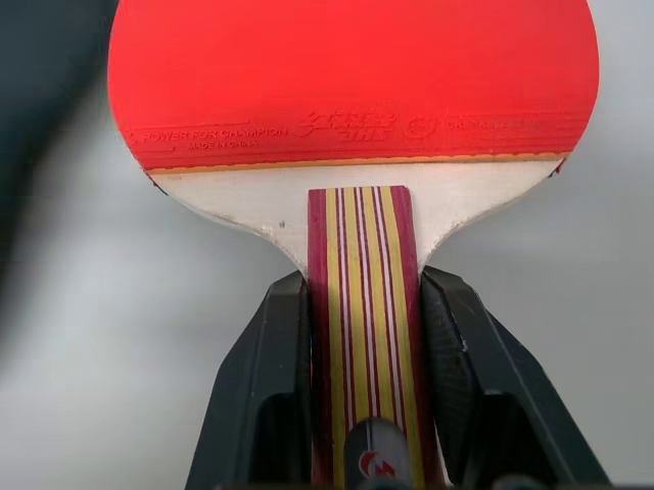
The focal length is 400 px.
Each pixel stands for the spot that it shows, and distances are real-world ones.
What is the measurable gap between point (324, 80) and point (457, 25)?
38mm

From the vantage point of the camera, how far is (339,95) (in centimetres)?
10.4

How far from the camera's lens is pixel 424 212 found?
3.90 inches

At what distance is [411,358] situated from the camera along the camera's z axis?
0.254 feet

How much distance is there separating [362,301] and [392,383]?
0.054 feet

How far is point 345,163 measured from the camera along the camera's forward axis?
10.3 cm

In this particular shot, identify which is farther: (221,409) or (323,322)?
(323,322)

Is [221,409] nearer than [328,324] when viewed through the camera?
Yes

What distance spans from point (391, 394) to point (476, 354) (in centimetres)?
1.9

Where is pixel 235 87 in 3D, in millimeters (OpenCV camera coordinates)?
(-22, -41, 105)

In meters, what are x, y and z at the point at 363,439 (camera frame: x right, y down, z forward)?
(0.007, 0.034, 0.069)

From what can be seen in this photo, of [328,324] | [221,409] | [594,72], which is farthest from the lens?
[594,72]

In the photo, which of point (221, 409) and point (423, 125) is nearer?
point (221, 409)

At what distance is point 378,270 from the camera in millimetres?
84

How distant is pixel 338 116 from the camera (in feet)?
0.342

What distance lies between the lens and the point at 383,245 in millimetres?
88

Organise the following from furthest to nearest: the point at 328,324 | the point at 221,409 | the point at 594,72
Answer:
the point at 594,72
the point at 328,324
the point at 221,409

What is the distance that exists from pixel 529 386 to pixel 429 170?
0.059 meters

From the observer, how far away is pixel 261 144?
104mm

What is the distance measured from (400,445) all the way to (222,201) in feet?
0.224

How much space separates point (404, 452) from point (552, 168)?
8.2 centimetres

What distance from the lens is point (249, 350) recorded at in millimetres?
66

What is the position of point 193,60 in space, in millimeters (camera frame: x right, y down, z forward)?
(-33, -48, 105)
